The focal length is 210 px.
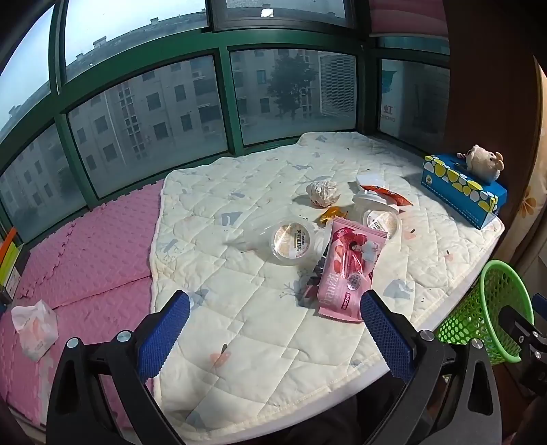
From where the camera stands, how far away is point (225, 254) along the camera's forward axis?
1.141ft

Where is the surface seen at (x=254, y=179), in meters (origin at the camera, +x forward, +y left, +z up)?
(0.548, 0.048, 0.141)

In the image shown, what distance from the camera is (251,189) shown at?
20.07 inches

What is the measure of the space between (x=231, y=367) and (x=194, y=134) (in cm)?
70.5

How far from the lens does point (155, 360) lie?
6.5cm

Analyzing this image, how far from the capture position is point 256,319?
0.829ft

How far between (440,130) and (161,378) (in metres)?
1.313

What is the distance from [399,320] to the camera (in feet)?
0.245

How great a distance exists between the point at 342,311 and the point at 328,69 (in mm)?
878

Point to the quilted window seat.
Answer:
(259, 341)

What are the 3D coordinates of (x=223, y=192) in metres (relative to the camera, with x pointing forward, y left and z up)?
(0.512, 0.125, 0.102)

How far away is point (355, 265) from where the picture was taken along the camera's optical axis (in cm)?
25.3

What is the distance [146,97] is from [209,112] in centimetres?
23.7

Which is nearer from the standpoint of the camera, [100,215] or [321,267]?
[321,267]

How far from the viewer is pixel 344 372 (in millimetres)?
185

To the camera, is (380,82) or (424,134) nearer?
(380,82)

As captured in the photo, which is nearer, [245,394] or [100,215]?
[245,394]

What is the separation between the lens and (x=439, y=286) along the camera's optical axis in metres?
0.238
